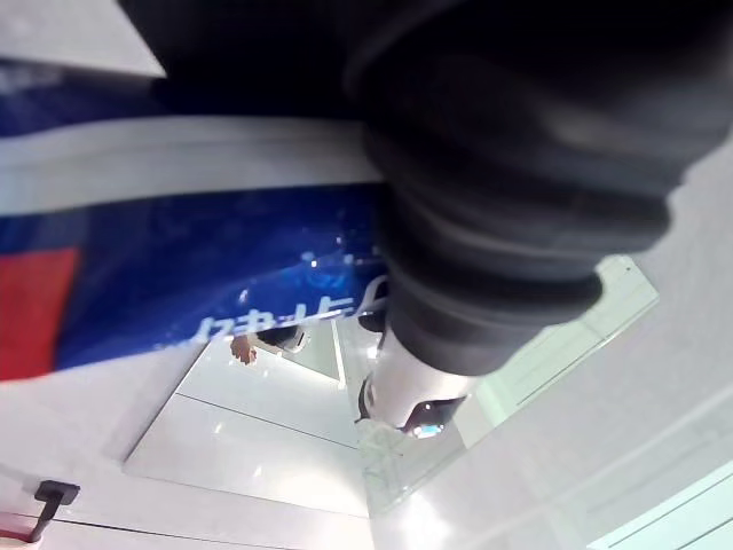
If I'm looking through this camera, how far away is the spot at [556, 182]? 0.096 meters
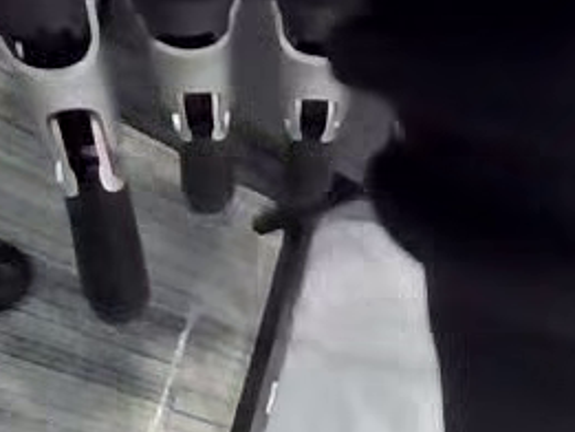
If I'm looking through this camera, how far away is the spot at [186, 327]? 0.658 meters
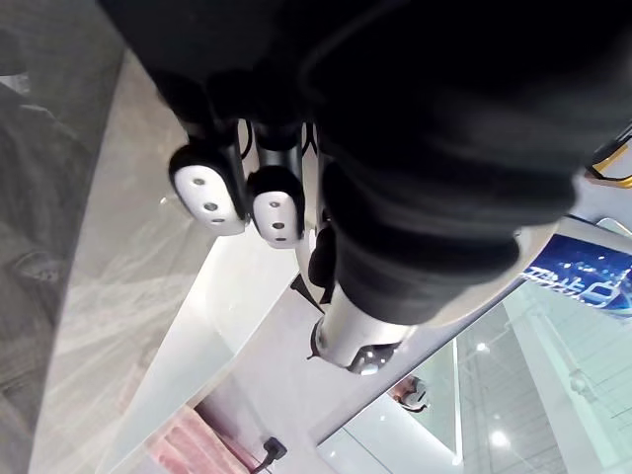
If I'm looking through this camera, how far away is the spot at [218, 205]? 0.108 meters
